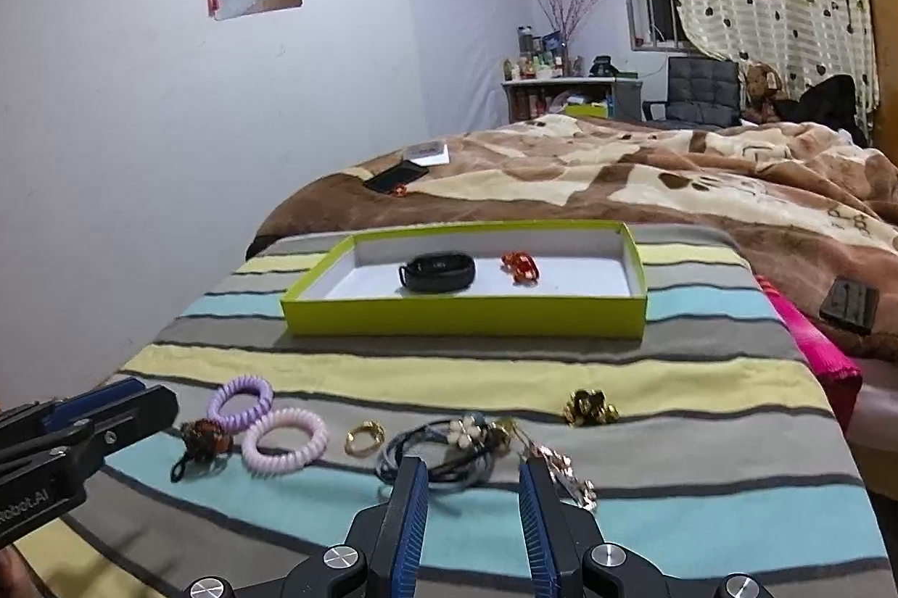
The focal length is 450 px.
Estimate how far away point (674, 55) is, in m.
1.976
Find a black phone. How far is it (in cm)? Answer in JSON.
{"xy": [406, 172], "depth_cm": 99.9}
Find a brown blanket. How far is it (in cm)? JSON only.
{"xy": [813, 208], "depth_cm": 66.5}
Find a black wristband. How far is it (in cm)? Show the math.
Pixel: (430, 273)
Opposite edges: (400, 272), (474, 272)
Apparent span = 474 - 400 = 74 px
Real span: about 6.4 cm
Depth = focal length * real span / apparent span = 450 * 6.4 / 74 = 38.9 cm
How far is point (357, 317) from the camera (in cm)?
32.5
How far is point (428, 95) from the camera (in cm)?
196.8
